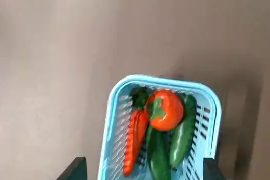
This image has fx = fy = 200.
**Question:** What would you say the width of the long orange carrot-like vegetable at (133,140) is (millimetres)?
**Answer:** 37 millimetres

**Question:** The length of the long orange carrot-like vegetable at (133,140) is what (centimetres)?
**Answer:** 16.8 centimetres

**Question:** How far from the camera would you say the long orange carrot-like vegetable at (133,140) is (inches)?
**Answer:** 18.3 inches

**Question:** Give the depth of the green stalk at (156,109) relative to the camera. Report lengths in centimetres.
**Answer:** 42.5 centimetres

